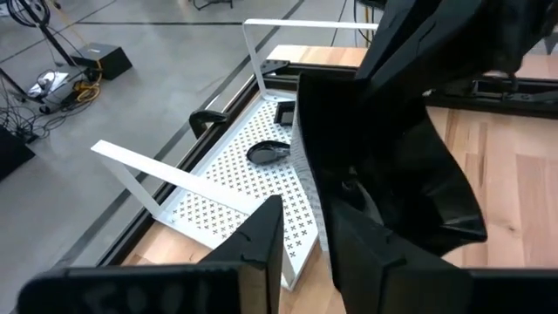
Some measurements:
The approach depth from the fingertips to the leaf-shaped plate seen at [268, 153] is about 33.1 cm.
The lateral move that lines the hand up with the leaf-shaped plate seen at [268, 153] is 3.3 cm to the left.
